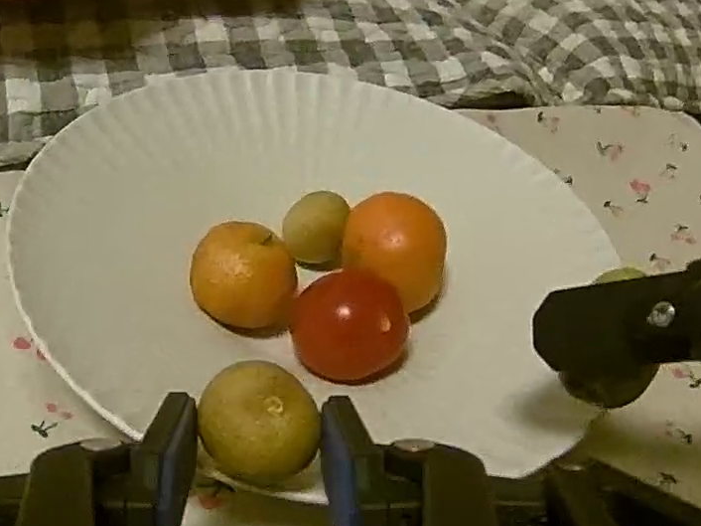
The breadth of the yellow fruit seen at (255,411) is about 2.3 centimetres.
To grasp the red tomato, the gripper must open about 3.6 centimetres.
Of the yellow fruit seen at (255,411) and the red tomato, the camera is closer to the yellow fruit.
